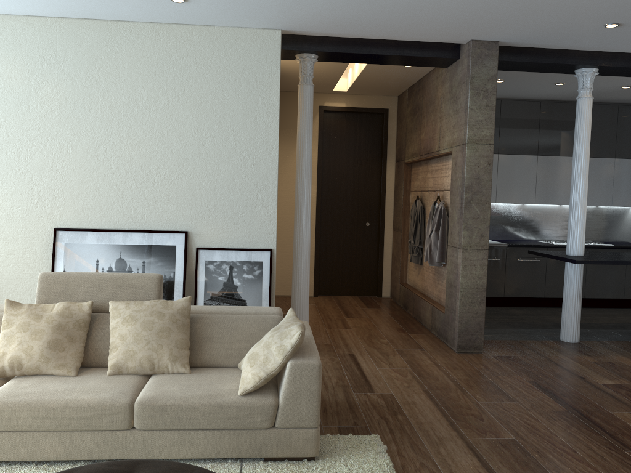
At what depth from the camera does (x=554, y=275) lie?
7754mm

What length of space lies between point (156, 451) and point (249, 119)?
306cm

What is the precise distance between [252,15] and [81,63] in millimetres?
1593

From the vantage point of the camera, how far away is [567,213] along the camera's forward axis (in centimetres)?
853

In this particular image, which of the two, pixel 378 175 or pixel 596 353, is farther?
pixel 378 175

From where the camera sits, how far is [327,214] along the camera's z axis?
816cm

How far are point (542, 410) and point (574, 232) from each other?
255 cm

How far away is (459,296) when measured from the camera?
5.30m

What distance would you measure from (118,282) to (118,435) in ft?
3.36

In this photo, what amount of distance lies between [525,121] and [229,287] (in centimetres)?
531

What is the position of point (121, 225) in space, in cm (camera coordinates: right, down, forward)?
(-177, -10, 498)

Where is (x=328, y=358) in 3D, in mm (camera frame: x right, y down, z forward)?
(122, 1127, 5034)

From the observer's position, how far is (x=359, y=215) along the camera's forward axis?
8210 millimetres

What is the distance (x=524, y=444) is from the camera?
11.0 ft

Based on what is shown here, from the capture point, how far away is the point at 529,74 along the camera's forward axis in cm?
646

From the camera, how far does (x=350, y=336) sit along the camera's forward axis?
5864mm

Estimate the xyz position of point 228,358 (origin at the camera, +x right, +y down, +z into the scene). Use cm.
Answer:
(-55, 77, 345)

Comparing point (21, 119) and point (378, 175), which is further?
point (378, 175)

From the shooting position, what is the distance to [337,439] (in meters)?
3.31

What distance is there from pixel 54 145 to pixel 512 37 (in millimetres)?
4276

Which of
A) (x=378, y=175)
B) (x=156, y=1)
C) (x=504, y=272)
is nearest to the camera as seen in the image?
(x=156, y=1)

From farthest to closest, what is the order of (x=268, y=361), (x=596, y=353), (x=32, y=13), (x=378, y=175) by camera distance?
(x=378, y=175) → (x=596, y=353) → (x=32, y=13) → (x=268, y=361)

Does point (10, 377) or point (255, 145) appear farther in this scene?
point (255, 145)
